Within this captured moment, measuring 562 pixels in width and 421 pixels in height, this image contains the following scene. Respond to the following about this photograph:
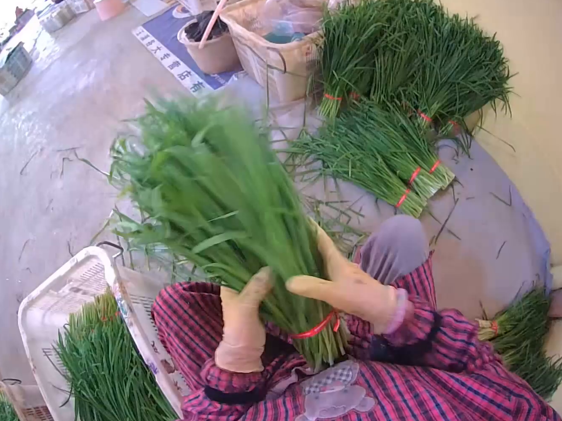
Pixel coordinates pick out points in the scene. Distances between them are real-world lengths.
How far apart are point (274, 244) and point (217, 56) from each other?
1129mm

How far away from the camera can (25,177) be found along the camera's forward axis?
1.063 metres

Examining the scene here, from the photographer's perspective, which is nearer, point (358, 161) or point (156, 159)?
point (156, 159)

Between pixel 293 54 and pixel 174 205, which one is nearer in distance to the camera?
pixel 174 205

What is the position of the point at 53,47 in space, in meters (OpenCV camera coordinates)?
(-2.793, -2.071, 1.810)

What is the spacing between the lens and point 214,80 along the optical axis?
3.858 feet

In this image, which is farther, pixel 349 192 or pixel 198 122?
pixel 349 192

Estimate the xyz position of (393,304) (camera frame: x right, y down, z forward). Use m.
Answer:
(0.132, 0.108, 0.267)

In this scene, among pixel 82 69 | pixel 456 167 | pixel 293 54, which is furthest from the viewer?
pixel 82 69

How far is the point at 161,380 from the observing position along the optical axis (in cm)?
40.3

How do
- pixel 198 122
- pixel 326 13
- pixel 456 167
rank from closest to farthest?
pixel 198 122 → pixel 326 13 → pixel 456 167

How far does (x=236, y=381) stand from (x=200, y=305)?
0.575ft

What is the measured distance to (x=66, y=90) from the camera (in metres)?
1.350

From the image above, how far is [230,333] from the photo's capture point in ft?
0.964

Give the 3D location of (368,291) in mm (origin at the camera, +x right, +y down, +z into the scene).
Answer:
(102, 93, 278)

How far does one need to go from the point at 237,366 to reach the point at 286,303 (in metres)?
0.103

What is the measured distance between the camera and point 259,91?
3.539 ft

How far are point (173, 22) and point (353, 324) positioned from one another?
81.37 inches

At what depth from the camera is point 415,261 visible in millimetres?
382

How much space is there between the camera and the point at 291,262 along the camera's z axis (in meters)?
0.276

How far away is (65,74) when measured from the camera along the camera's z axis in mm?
1420

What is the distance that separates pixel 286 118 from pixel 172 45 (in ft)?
3.305

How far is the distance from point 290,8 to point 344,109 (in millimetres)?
518
